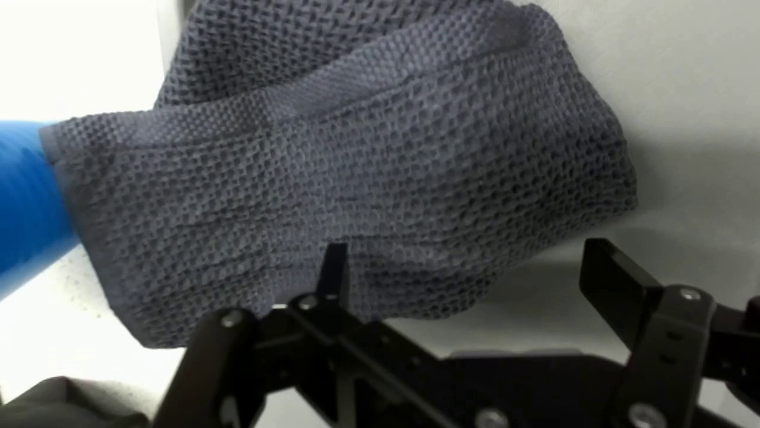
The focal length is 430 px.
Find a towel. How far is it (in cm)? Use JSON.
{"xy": [380, 178], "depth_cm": 16.1}
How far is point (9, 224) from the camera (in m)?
0.149
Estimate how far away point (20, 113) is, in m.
0.212
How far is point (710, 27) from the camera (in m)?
0.184
